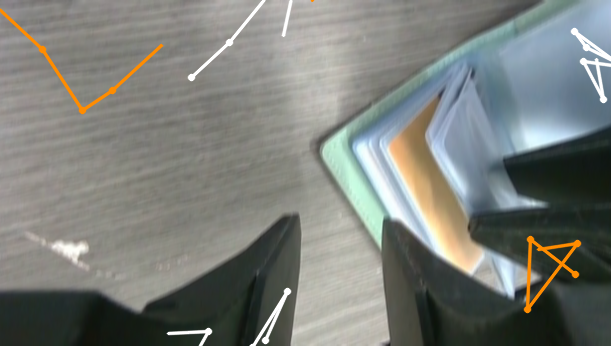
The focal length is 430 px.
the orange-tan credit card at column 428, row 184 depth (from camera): 18.0 centimeters
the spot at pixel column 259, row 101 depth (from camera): 16.4 centimeters
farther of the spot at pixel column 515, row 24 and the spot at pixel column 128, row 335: the spot at pixel column 515, row 24
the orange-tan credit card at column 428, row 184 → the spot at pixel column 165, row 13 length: 11.9 centimeters
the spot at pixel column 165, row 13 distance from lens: 14.5 centimeters
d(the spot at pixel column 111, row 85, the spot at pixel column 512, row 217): 14.5 centimeters
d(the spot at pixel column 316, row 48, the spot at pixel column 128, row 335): 14.0 centimeters
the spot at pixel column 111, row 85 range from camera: 14.8 centimeters
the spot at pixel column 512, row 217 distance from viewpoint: 14.8 centimeters
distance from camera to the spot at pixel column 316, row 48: 16.4 centimeters
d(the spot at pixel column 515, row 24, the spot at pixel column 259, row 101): 11.4 centimeters
